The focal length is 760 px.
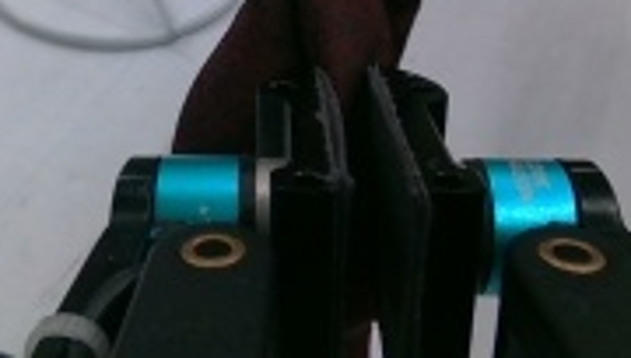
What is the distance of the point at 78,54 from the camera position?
32.6 cm

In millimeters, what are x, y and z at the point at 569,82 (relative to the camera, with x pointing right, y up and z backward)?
(118, 46, -360)

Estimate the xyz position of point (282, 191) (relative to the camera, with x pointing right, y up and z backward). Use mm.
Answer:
(-3, -1, -77)

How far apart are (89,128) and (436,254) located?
0.25 metres

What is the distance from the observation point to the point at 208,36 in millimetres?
343

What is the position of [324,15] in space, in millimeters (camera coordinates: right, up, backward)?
(1, 21, -95)

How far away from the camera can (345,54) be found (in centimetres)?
9.6

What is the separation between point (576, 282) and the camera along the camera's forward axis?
0.07 m

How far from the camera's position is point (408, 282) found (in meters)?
0.08

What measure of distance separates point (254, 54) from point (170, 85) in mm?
233

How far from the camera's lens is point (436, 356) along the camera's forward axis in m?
0.08

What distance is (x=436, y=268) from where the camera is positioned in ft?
0.25

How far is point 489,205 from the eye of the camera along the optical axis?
0.248 ft

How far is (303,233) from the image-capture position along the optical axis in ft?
0.26
